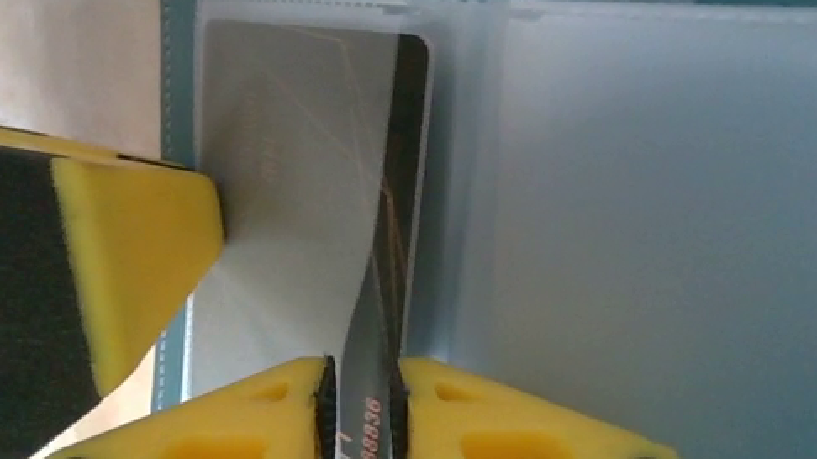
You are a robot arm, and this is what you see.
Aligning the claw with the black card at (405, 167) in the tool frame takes 6 mm right and 26 mm up.
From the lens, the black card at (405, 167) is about 97 mm away.
